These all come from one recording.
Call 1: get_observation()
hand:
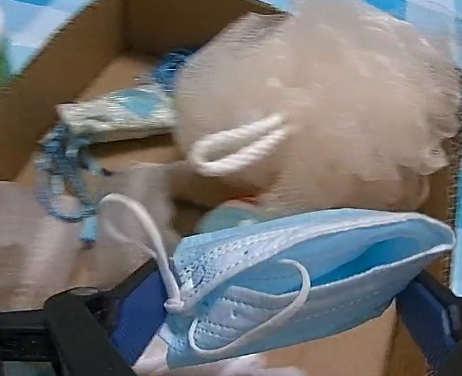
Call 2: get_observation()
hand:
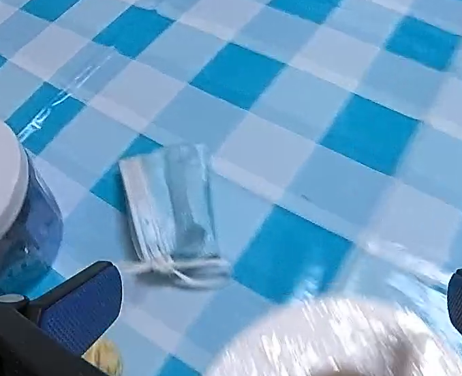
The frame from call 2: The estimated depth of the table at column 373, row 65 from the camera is 0.383 metres.
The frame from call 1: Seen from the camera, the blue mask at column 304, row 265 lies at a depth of 0.126 metres.
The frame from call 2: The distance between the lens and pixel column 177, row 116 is 0.369 metres.
